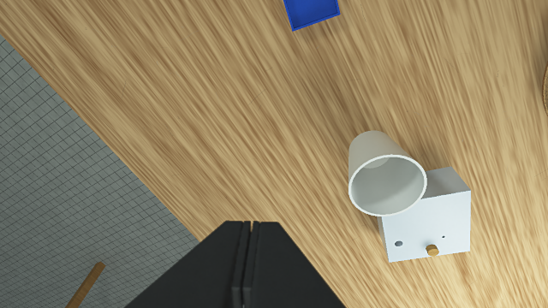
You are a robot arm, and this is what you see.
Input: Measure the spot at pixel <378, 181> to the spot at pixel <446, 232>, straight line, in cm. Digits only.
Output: 12.4
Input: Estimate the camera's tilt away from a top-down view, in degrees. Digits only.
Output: 30
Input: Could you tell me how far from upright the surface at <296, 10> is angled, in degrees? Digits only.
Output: 90
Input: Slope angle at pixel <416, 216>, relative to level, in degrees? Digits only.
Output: 0
